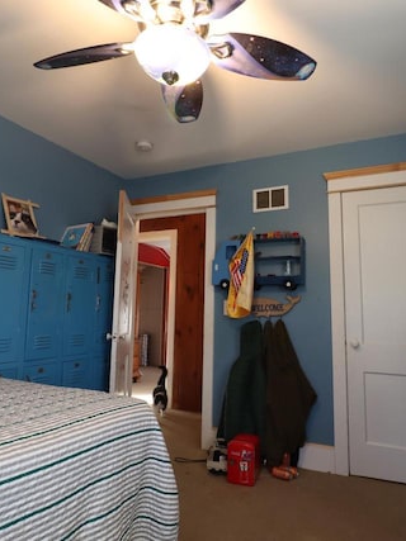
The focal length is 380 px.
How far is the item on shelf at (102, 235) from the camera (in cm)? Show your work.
Edge pixels: (104, 218), (104, 254)
True span: about 30.4 cm
Span in pixels = 254 - 218 = 36 px
Depth = focal length * true span / span in pixels = 380 * 30.4 / 36 = 320.9 cm
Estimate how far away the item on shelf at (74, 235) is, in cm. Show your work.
Edge pixels: (61, 237), (92, 237)
True span: about 25.5 cm
Span in pixels = 92 - 61 = 31 px
Depth = focal length * true span / span in pixels = 380 * 25.5 / 31 = 312.6 cm
